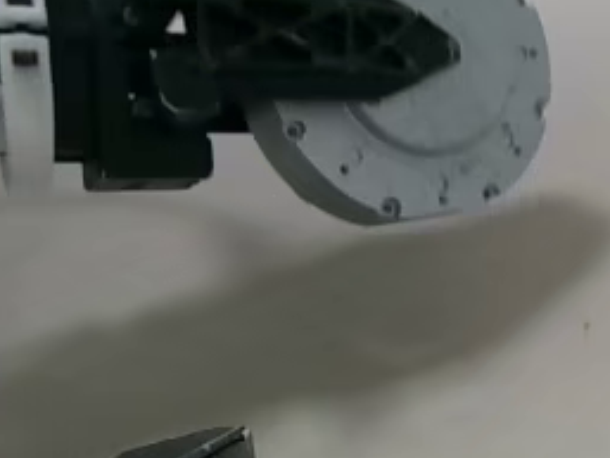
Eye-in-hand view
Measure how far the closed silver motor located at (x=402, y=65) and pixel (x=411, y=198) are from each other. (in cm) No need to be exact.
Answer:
It's about 4 centimetres.
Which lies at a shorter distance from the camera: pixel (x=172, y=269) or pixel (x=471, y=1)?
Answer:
Pixel (x=471, y=1) is closest.
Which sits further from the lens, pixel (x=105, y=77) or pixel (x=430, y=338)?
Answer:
Looks like pixel (x=430, y=338).
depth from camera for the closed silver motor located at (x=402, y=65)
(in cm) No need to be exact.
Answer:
Somewhere near 26 centimetres.
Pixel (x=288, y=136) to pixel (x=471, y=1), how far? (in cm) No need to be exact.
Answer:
My estimate is 7 centimetres.
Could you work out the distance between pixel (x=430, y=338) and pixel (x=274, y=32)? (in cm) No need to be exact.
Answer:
I get 11 centimetres.
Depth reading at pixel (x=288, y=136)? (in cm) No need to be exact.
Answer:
Maybe 26 centimetres.
